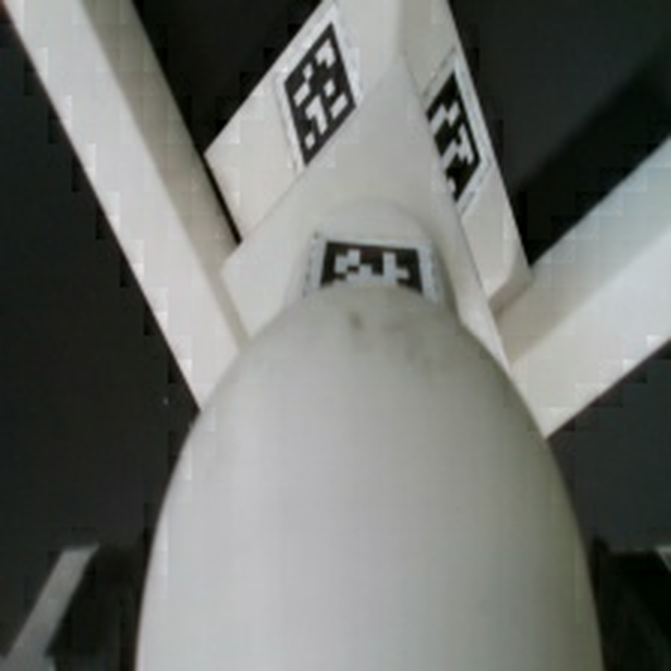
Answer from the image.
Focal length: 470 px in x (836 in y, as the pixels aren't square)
Q1. Which of the two, the spot at 121,405 or the spot at 229,513, is further from the camera?
A: the spot at 121,405
B: the spot at 229,513
A1. A: the spot at 121,405

Q2. I'd like the distance from the camera to the spot at 193,190.
A: 80.1 centimetres
B: 16.7 centimetres
C: 36.6 centimetres
D: 7.7 centimetres
A2. B: 16.7 centimetres

Q3. How much distance separates the camera from the spot at 46,268?
A: 19.6 centimetres
B: 35.6 centimetres
A3. A: 19.6 centimetres

Q4. How far off is the spot at 438,265 from whoever took this picture?
A: 5.9 centimetres
B: 16.4 centimetres
C: 9.8 centimetres
A4. C: 9.8 centimetres

